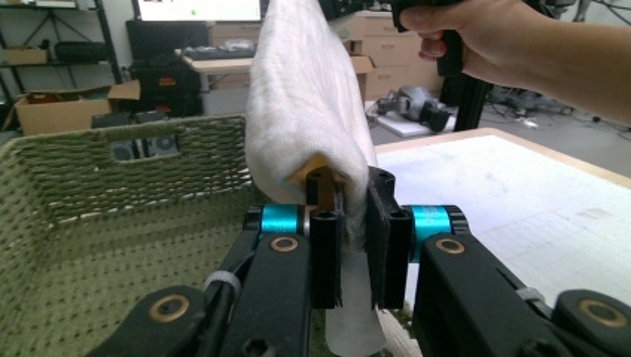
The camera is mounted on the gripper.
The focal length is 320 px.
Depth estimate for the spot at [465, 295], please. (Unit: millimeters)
approximately 56 millimeters
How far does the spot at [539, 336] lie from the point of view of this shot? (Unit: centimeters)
approximately 4.7 centimeters
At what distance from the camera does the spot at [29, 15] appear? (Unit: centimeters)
approximately 241.2 centimeters
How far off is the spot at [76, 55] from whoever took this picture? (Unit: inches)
approximately 94.4 inches
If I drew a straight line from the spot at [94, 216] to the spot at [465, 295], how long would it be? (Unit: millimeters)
approximately 471 millimeters
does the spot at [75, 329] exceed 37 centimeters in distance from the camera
no
